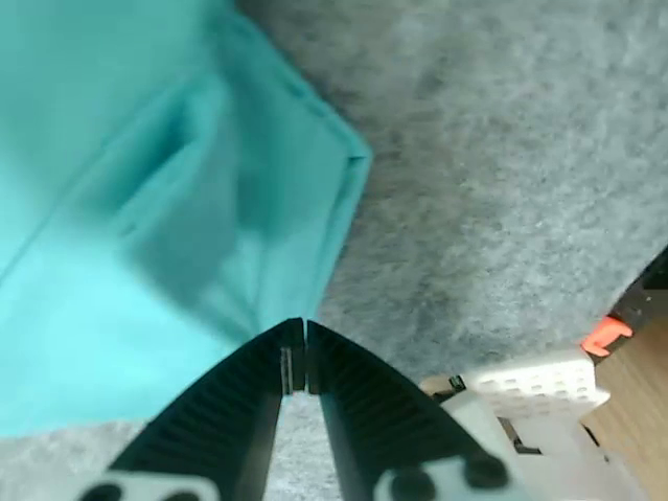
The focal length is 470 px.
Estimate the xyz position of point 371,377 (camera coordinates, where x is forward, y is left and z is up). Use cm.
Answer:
(10.6, -0.8, -2.9)

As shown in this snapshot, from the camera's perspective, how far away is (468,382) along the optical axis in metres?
0.192

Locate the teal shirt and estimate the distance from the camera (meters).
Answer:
(127,209), 0.117 meters

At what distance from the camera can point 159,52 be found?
101 mm

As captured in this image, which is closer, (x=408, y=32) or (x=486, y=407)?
(x=408, y=32)

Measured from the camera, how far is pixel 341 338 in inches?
4.87

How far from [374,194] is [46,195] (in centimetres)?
8.5

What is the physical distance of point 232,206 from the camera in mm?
121

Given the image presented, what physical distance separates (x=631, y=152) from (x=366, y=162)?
89mm

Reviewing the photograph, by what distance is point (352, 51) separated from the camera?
11.2 centimetres

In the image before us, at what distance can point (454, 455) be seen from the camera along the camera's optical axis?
0.269 ft

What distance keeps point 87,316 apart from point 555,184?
0.486 feet

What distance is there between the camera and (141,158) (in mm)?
113

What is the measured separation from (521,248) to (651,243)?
2.20 inches

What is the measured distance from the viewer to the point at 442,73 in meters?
0.120

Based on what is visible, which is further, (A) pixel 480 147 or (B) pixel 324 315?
(B) pixel 324 315

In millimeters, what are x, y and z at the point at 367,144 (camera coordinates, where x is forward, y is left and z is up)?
(129, -9, 29)

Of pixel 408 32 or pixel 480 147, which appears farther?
pixel 480 147
